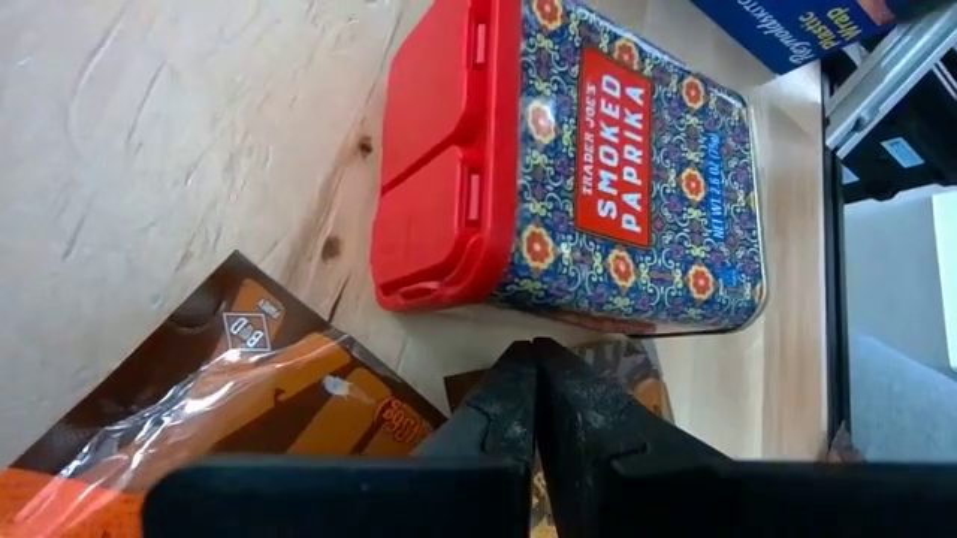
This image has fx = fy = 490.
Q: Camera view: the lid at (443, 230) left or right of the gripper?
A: That's left.
